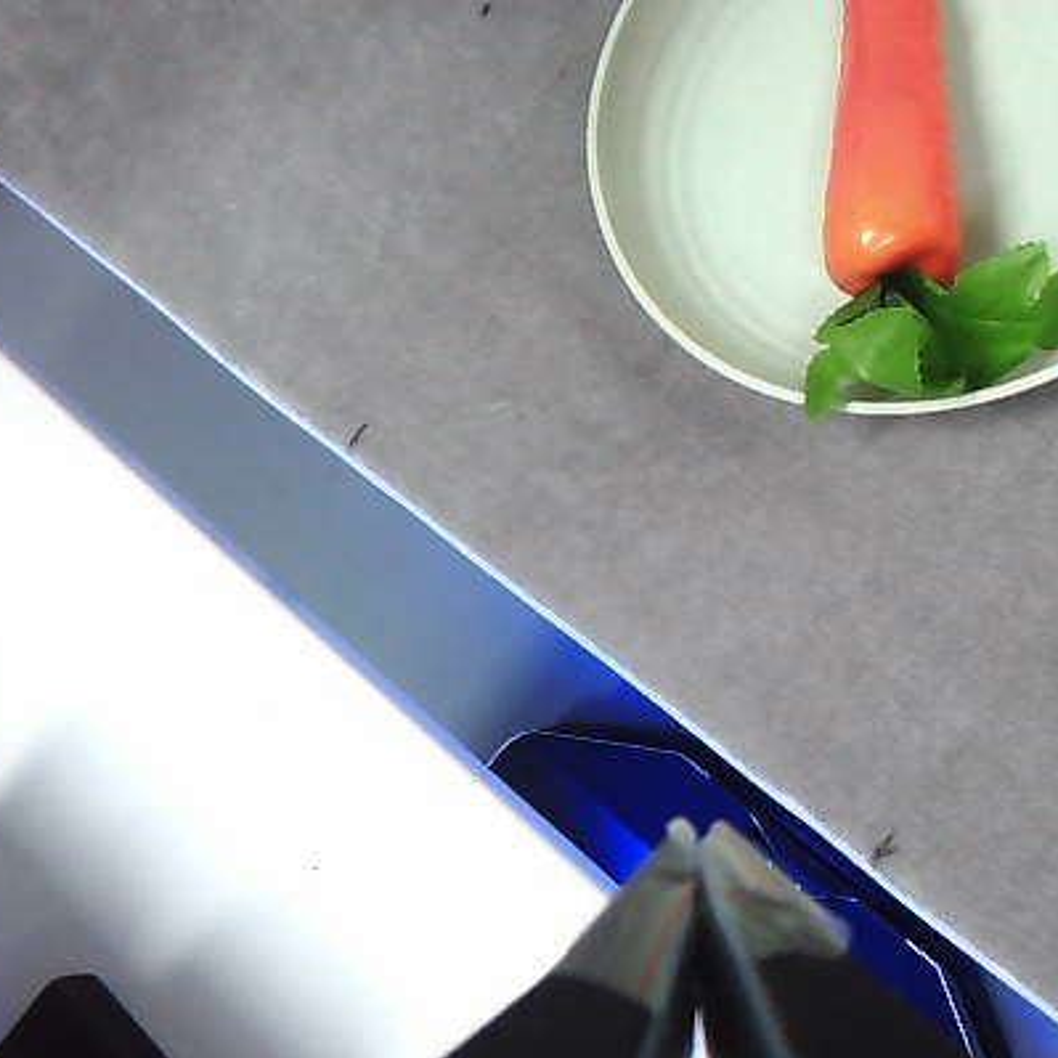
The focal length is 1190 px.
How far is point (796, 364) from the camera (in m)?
0.36
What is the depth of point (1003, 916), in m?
0.32
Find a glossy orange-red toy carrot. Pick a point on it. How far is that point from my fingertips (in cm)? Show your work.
Where the fingertips would meet: pixel (701, 863), depth ≈ 13.4 cm
Glossy orange-red toy carrot: pixel (889, 210), depth ≈ 32.4 cm
Ahead = object depth - fingertip depth = 32.4 - 13.4 = 19.0 cm
Right of the fingertips ≈ 5.1 cm
Down from the fingertips ≈ -14.0 cm
Distance = √(ahead² + right² + down²) = √(19.0² + 5.1² + (-14.0)²) = 24.1 cm
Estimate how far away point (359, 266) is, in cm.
41.6
